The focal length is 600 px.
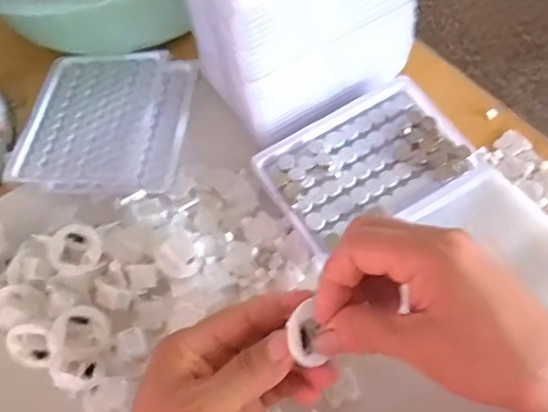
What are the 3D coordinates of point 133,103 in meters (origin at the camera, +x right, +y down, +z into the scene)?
(-0.105, -0.075, 0.470)

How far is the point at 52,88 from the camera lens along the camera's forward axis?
50.0 cm

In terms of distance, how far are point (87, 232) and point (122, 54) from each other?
0.179m

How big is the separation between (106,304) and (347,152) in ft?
0.615

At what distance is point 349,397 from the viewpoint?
348mm

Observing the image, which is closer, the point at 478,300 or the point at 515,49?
the point at 478,300

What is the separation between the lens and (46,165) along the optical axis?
1.457ft

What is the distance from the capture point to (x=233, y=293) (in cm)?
38.0

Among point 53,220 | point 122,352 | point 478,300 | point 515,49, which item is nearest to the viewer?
point 478,300

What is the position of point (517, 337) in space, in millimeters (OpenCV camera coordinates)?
(99, 54, 234)

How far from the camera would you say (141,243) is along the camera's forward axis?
39.3 cm

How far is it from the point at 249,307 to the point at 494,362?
0.122 m

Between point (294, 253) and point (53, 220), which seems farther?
point (53, 220)

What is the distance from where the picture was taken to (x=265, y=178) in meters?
0.408

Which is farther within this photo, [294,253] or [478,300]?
[294,253]

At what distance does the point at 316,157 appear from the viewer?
409mm

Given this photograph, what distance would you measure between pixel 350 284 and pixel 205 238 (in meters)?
0.154

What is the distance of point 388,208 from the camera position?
1.282ft

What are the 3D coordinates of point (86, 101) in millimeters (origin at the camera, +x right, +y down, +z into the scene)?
(-142, -77, 477)

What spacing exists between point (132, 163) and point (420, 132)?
0.668ft

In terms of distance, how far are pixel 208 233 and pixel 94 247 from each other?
0.240 feet

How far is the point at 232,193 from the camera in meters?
0.424

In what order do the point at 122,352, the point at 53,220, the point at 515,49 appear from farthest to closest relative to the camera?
the point at 515,49, the point at 53,220, the point at 122,352
